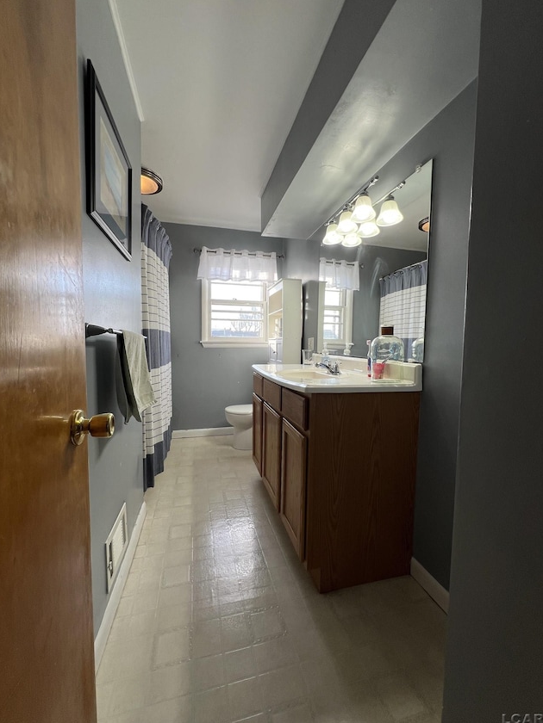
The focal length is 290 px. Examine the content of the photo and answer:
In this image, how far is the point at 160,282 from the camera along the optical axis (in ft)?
8.30

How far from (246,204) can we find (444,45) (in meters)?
2.12

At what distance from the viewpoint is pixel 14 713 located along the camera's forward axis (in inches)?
13.9

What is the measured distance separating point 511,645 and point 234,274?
334 centimetres

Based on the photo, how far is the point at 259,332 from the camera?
11.9 ft

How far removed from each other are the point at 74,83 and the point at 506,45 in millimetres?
805

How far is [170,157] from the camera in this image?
2.15 metres

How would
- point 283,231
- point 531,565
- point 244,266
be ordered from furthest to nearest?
point 244,266 > point 283,231 > point 531,565

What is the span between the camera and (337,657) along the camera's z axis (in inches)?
40.4

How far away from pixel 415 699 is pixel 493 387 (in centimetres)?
110

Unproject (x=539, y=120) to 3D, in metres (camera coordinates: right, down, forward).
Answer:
(0.39, -0.35, 0.43)

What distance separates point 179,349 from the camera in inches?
133

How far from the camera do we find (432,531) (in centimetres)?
132

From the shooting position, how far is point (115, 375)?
47.9 inches

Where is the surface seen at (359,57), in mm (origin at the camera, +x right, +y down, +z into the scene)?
(312, -1076, 1034)

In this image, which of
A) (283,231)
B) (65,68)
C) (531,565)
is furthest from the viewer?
(283,231)

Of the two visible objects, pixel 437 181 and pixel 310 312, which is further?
pixel 310 312

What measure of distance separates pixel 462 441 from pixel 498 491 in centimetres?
10

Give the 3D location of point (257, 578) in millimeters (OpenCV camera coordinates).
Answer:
(-67, 1027, 1377)

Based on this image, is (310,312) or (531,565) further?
(310,312)

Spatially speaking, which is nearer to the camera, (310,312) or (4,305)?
(4,305)

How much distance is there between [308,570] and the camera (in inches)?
51.7

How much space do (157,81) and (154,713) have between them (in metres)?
2.59
